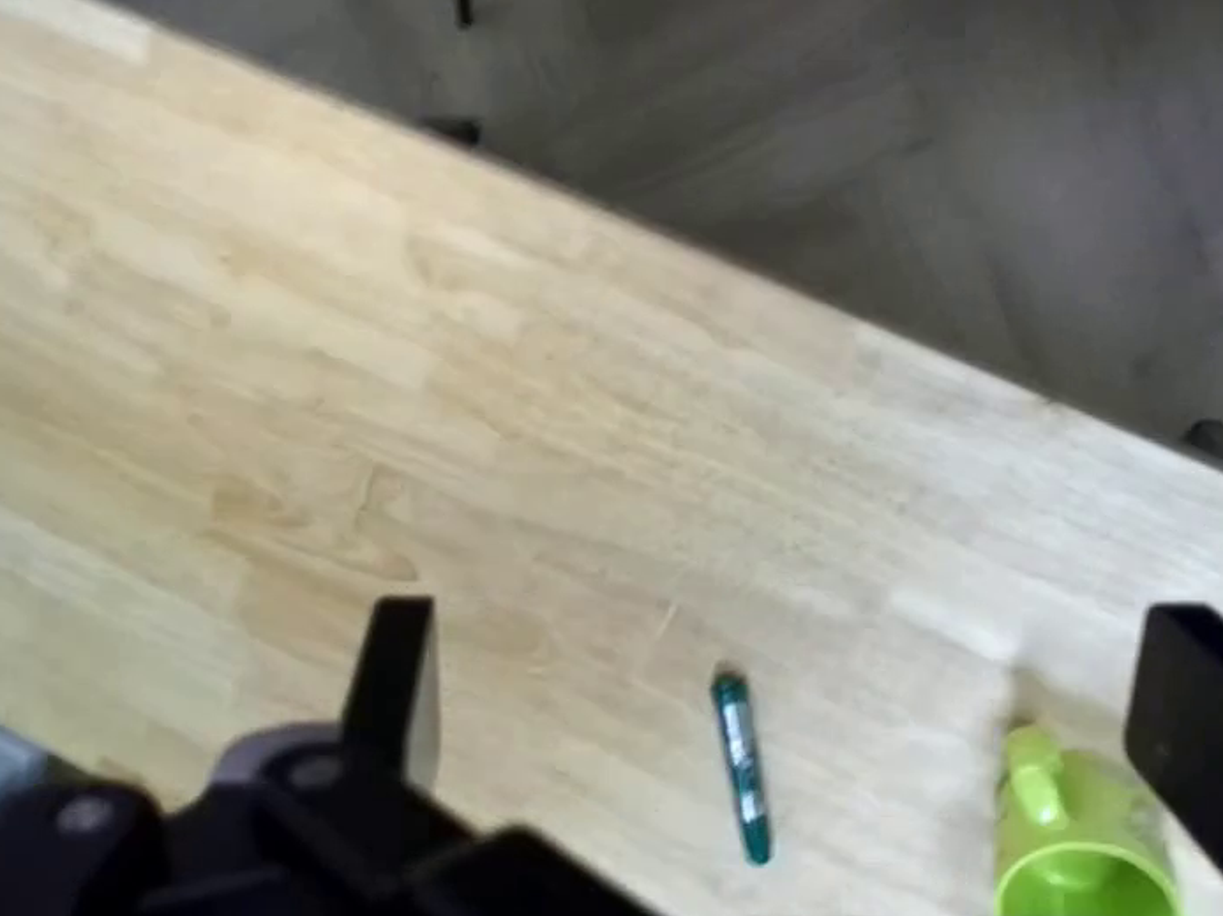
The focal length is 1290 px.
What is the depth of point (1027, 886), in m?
0.683
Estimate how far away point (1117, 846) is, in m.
0.598
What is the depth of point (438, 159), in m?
0.707
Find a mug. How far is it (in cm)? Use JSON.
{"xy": [1079, 810], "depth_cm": 62.4}
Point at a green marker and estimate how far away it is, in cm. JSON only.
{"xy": [733, 705], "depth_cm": 72.6}
